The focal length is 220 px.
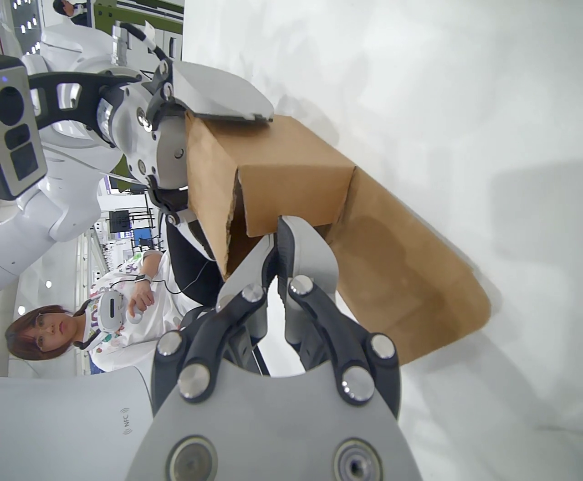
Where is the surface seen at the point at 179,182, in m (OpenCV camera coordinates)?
(-0.085, -0.037, 0.174)

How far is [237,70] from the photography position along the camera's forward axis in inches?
9.33

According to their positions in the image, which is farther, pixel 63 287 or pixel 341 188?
pixel 63 287

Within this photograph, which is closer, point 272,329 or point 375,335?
point 375,335

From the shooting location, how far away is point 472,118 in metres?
0.083

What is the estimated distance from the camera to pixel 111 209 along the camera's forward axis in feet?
16.947

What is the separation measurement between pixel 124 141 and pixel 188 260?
2.008 feet

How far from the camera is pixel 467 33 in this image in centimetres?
7.8

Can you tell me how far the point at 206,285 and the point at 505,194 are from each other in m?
0.799

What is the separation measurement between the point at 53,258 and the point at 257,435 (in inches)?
269.02

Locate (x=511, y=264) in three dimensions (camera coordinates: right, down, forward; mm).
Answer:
(92, 14, 80)

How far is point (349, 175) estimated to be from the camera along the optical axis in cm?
13.3

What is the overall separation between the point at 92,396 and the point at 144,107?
0.453 metres

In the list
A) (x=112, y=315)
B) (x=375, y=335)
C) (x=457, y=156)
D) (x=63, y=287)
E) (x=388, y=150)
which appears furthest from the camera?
(x=63, y=287)

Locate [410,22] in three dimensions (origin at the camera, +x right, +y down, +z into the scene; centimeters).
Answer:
(6.1, -9.9, 9.4)

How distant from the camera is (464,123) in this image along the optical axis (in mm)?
86

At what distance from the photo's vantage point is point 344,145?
5.54 inches

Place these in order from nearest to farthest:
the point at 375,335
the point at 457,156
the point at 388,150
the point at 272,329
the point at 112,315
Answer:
the point at 375,335
the point at 457,156
the point at 388,150
the point at 272,329
the point at 112,315

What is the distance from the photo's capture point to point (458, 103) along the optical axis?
8.6 cm

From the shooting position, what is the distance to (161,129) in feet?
0.460

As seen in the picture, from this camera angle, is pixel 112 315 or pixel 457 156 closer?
pixel 457 156

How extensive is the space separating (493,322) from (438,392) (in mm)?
56

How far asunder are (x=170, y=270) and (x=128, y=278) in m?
0.192
